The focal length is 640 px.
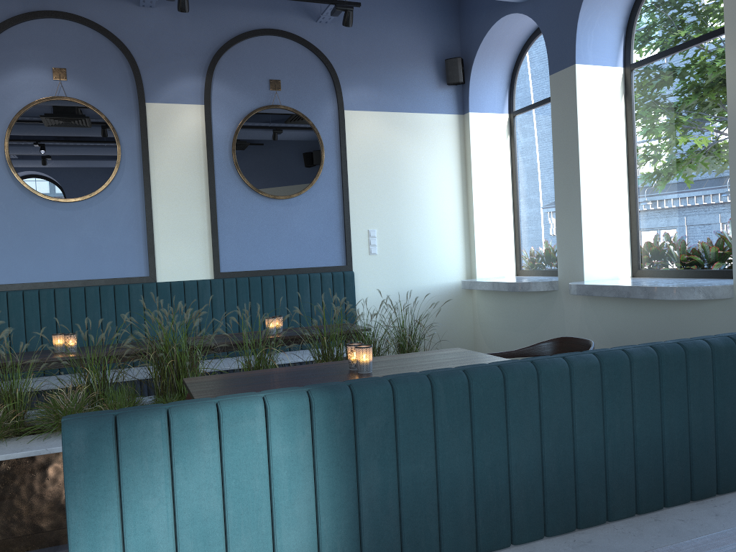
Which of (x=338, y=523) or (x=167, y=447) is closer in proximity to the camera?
(x=167, y=447)

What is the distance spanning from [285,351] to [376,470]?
168 inches

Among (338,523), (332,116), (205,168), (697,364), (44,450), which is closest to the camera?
(338,523)

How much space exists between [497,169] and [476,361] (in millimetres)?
3962

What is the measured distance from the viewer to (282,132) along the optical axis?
5.83 meters

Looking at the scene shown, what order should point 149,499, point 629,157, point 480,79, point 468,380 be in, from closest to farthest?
point 149,499, point 468,380, point 629,157, point 480,79

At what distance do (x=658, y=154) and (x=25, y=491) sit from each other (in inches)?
183

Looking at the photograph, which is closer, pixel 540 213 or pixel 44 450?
pixel 44 450

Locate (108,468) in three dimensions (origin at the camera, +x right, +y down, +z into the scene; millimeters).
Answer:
(-560, 416, 1375)

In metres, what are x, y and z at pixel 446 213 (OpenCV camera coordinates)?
(0.80, -0.63, 6.47)

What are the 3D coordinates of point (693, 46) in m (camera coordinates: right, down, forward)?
(2.30, -1.62, 4.50)

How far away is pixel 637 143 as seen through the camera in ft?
16.5

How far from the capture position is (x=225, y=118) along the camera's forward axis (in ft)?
18.6

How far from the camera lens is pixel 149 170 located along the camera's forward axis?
5.41 metres

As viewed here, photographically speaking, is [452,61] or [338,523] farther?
[452,61]

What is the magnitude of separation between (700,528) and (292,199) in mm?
4620

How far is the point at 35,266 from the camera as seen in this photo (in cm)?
513

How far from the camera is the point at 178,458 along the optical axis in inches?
56.2

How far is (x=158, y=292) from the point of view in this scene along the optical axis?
5394mm

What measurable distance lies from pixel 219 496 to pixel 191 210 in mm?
4404

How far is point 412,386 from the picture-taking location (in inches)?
64.6

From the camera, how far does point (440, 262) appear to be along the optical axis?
21.2ft

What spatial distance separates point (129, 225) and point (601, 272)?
389cm
